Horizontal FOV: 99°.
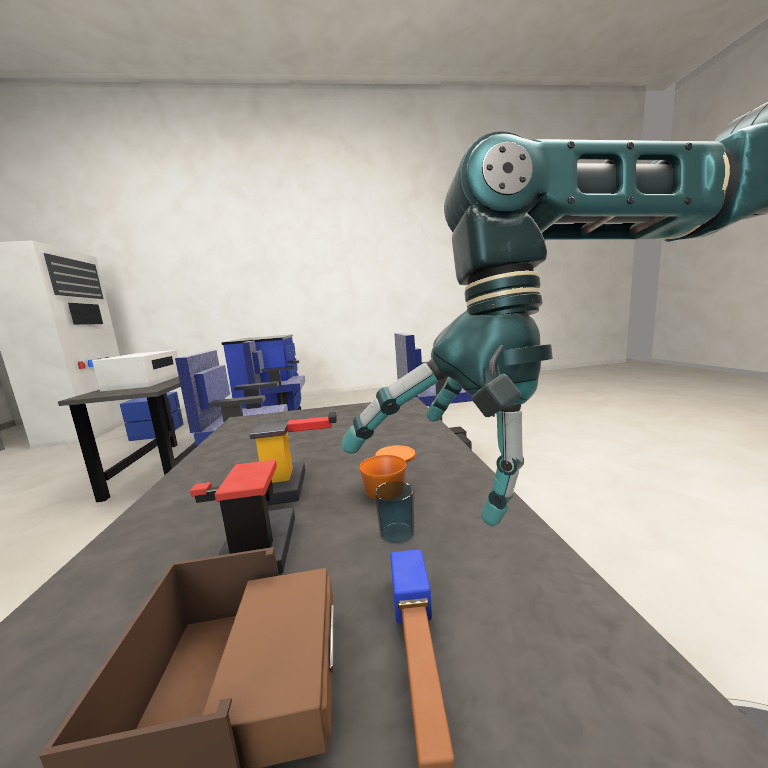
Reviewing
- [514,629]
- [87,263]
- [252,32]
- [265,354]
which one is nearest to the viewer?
[514,629]

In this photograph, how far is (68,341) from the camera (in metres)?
3.430

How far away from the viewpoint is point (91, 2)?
300.5cm

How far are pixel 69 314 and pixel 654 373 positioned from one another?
7301 millimetres

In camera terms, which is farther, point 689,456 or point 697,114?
point 697,114

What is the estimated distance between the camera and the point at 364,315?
16.042ft

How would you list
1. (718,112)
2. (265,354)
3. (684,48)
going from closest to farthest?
1. (265,354)
2. (684,48)
3. (718,112)

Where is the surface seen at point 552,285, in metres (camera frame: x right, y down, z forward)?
(2.673, -1.563, 5.197)

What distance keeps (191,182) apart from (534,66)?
15.425 ft

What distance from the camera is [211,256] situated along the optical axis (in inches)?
175.74

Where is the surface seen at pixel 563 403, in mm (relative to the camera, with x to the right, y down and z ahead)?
(1971, 214, 3597)

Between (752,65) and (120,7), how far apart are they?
7.140 metres

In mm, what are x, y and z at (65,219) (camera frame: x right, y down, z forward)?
(-4044, -2088, 4160)

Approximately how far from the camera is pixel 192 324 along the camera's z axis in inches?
180.82

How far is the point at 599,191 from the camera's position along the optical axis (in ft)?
0.844

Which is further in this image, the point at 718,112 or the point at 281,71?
the point at 718,112

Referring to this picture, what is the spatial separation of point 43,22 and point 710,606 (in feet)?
21.213

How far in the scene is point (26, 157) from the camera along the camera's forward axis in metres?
3.987

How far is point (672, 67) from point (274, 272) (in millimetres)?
6127

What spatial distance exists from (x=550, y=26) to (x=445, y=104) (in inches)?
52.27

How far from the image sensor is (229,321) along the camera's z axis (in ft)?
15.259

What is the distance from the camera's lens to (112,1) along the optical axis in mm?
3010

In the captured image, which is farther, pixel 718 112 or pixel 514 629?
pixel 718 112
